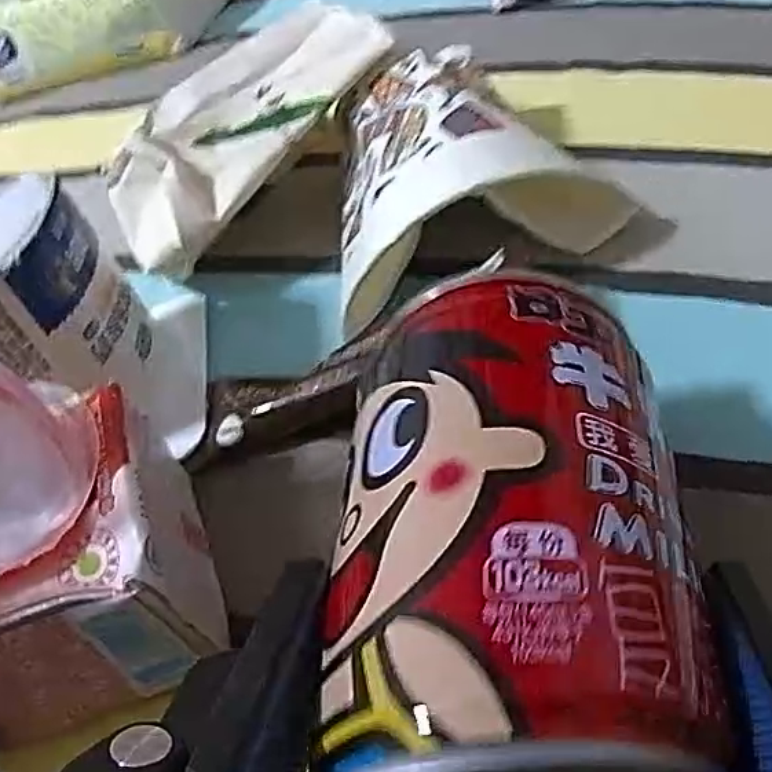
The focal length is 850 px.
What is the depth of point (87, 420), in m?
0.14
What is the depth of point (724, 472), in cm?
15.4
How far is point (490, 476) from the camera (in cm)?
9.8
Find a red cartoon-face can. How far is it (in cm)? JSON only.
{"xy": [523, 698], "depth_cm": 7.8}
